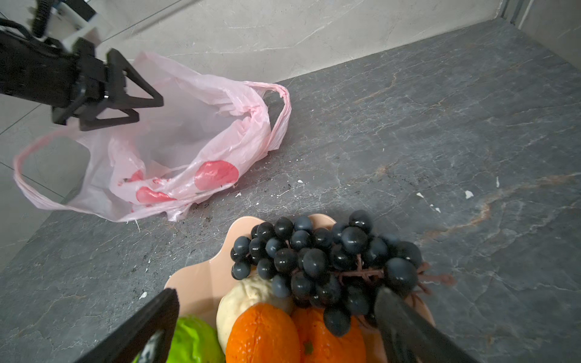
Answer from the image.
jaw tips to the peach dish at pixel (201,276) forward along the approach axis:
0.10 m.
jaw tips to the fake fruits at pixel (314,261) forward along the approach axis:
0.04 m.
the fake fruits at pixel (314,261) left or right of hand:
Right.
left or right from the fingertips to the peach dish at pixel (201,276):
Left.
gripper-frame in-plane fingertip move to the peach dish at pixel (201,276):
Left 0.08 m and down 0.11 m.
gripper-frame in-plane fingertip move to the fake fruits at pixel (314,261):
Right 0.03 m and down 0.02 m.
